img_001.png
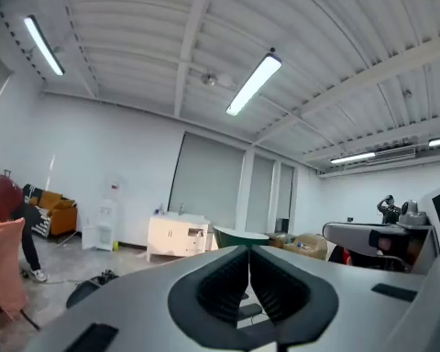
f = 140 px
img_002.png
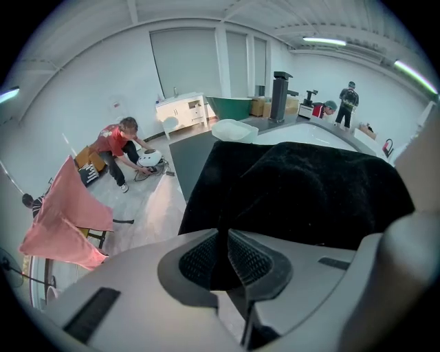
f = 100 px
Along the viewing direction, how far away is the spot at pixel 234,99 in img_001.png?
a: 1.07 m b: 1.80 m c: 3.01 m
b

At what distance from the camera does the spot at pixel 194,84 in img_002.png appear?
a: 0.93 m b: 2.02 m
b

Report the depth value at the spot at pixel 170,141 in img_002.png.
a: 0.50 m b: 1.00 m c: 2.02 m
c

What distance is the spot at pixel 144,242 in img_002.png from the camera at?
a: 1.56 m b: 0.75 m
b

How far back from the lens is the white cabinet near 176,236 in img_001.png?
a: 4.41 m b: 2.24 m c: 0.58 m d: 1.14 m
b

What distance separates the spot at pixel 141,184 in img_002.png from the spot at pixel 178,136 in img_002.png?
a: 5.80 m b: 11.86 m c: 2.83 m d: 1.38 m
d

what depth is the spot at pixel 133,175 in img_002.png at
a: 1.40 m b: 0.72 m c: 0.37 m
a

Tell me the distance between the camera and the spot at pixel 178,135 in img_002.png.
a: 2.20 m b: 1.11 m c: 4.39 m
a

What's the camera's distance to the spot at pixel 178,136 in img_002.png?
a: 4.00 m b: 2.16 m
b

